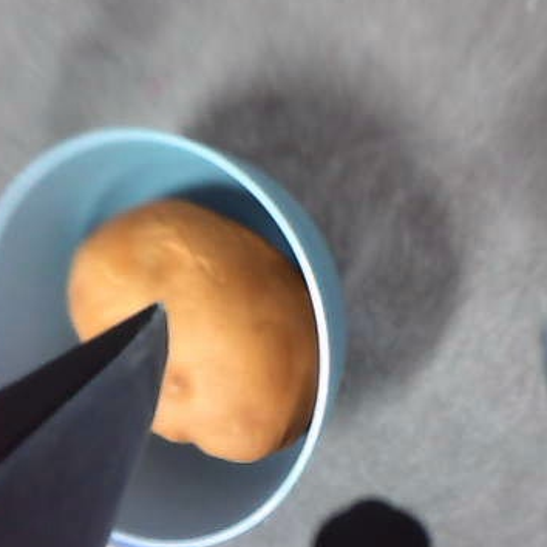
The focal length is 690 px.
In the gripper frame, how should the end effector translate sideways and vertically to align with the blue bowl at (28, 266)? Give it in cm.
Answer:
10.9cm to the left / 3.5cm down
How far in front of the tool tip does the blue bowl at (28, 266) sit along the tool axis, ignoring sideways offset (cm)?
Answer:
8.9cm
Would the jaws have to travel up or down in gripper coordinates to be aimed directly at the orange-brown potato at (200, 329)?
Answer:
down
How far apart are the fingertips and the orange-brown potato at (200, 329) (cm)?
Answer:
7.7cm
